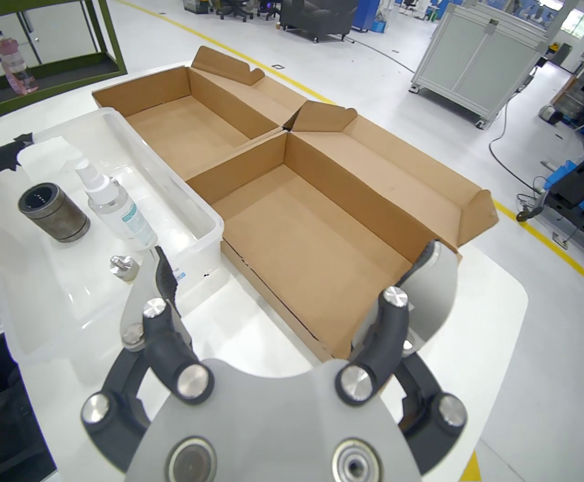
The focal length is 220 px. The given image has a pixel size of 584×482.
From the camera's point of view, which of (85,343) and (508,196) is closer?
(85,343)

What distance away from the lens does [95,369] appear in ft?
0.725

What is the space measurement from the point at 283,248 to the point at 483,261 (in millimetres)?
344

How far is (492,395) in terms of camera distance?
0.786ft

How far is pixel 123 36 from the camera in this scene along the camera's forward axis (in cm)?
225.6

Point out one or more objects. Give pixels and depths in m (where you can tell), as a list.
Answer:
- clear bin (151, 169)
- dark cylinder (51, 213): 0.256 m
- spray bottle (117, 206): 0.232 m

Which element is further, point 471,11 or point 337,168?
point 471,11

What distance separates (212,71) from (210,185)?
0.381 m

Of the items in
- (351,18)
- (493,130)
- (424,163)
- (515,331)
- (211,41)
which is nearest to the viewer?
(515,331)

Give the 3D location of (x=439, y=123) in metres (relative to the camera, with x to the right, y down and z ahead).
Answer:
(1.433, -0.996, 1.916)

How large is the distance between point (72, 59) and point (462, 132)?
282.8 centimetres

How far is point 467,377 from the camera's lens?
25.0 centimetres

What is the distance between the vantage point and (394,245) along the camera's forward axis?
1.102 ft

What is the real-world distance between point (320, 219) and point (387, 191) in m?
0.111

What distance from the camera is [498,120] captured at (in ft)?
7.226

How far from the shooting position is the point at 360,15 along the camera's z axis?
3.180m

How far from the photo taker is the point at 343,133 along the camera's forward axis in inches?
19.82

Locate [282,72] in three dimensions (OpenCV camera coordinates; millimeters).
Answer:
(-20, -1558, 2079)
